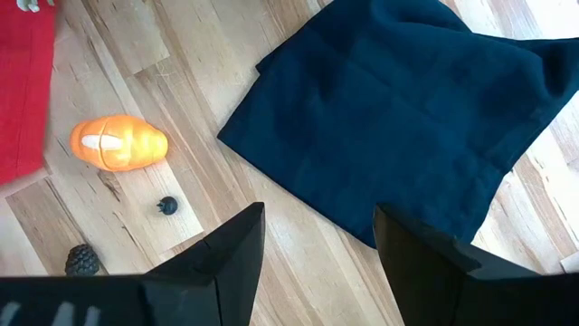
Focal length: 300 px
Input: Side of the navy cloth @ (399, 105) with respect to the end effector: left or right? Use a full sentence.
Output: Compared with the jaws, the navy cloth @ (399, 105) is off to the right.
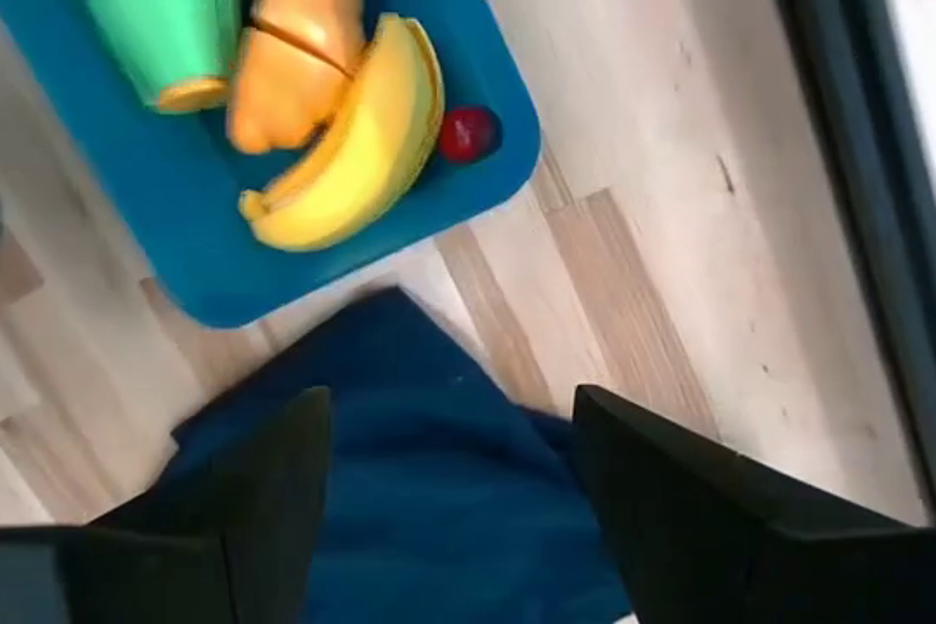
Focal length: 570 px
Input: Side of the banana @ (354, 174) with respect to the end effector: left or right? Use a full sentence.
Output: Compared with the jaws, the banana @ (354, 174) is off to the left.
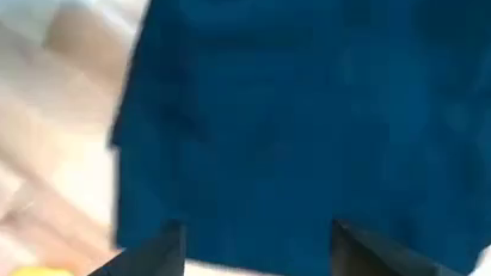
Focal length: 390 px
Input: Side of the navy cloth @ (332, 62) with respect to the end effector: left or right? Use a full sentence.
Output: Compared with the jaws, the navy cloth @ (332, 62) is off to the right.
